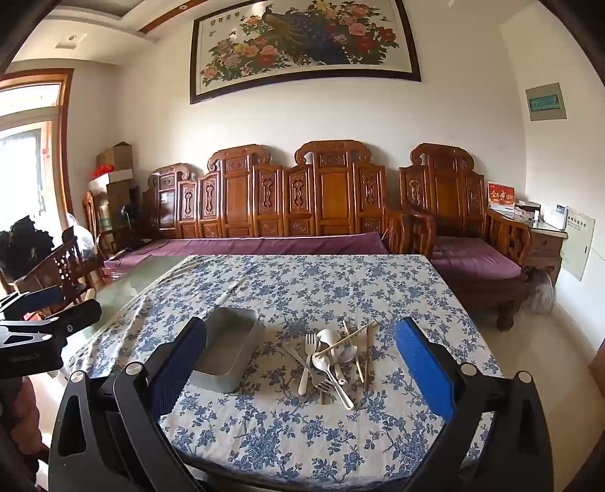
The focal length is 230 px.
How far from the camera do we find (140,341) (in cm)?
47.9

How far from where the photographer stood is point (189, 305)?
65.0 centimetres

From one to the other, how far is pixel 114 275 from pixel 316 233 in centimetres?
160.9

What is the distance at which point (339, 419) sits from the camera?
1.008 ft

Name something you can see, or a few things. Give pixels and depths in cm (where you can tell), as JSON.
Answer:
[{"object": "metal fork", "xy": [321, 383], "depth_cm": 37.8}, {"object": "red card", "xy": [500, 196]}, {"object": "carved wooden sofa", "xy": [302, 196], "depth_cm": 155.8}, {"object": "peacock painting", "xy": [302, 45]}]

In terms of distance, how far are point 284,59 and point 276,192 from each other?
1.053 meters

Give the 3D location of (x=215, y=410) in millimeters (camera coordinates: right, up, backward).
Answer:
(-151, -273, -324)

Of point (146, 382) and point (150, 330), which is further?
point (150, 330)

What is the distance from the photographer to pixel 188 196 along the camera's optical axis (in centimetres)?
172.7

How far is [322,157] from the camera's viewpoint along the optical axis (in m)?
1.486

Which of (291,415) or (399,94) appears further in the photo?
(399,94)

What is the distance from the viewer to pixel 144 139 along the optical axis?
166.9 cm

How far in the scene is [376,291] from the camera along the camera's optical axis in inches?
26.12

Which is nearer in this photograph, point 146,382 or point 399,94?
point 146,382

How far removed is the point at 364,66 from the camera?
1.196 metres

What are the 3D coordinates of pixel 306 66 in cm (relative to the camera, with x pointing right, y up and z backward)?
(3.8, 135.6, -126.9)

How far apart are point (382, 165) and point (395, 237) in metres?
0.593

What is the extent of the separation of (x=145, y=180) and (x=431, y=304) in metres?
2.424
